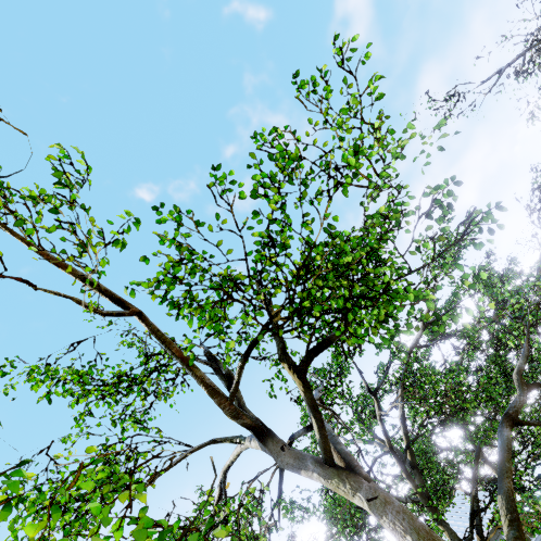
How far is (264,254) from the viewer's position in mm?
5680

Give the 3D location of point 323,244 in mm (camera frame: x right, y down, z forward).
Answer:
(932, -462, 6164)

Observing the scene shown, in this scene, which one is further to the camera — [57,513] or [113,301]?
[113,301]

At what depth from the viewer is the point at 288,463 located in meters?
5.83

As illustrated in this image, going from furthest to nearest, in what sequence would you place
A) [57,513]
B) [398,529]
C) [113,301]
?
[113,301], [398,529], [57,513]

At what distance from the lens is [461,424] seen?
46.7 ft

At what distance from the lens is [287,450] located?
19.9 ft

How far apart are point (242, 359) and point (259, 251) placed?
7.31 feet

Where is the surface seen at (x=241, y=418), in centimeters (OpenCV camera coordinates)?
(-54, 274, 650)

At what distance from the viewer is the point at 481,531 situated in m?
12.8

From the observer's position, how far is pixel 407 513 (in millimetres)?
4640

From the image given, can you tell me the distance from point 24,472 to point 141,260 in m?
4.12

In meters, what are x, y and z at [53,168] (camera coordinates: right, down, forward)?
(-3.17, -1.49, 5.04)

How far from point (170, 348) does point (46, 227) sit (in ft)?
10.4

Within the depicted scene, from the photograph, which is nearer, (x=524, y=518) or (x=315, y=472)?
(x=315, y=472)

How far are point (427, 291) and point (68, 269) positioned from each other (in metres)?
5.00

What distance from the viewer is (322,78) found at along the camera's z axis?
5.76 m

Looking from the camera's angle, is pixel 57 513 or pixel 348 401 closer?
pixel 57 513

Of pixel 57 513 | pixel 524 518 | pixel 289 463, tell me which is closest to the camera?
pixel 57 513

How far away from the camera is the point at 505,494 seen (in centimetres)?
495

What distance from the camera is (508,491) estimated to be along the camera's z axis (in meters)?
4.98

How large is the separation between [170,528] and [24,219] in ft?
11.9

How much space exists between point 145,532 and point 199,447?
6827 mm
